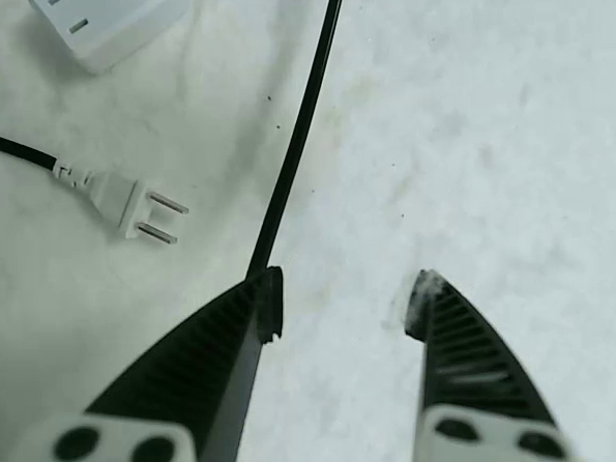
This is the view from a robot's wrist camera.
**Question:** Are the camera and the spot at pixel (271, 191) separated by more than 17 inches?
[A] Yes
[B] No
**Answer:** [B]

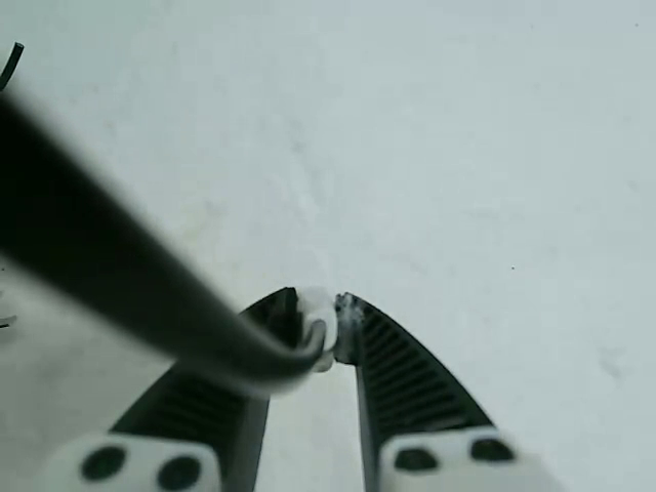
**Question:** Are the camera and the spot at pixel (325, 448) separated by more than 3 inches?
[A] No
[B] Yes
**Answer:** [B]

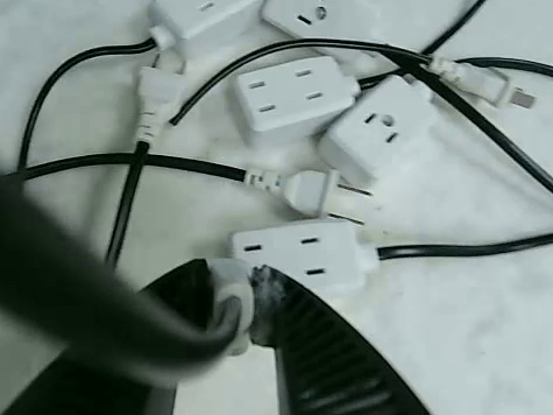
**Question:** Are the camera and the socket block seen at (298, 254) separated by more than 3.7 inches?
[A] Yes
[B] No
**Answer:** [A]

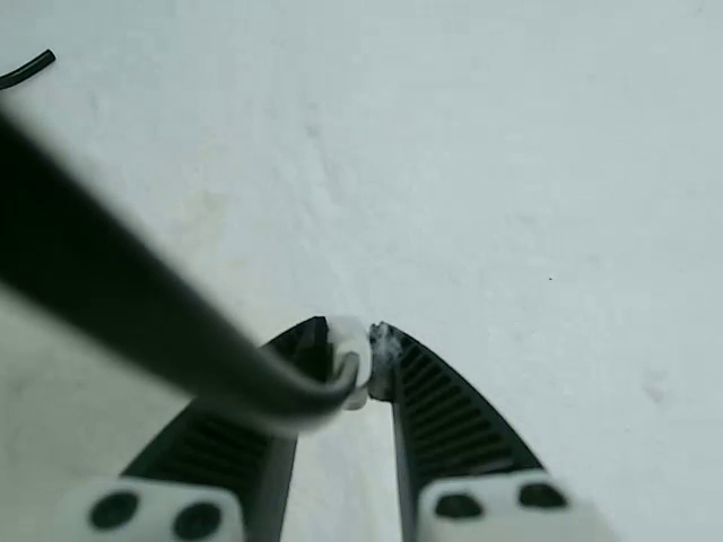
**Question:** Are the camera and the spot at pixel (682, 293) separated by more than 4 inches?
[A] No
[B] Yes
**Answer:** [B]

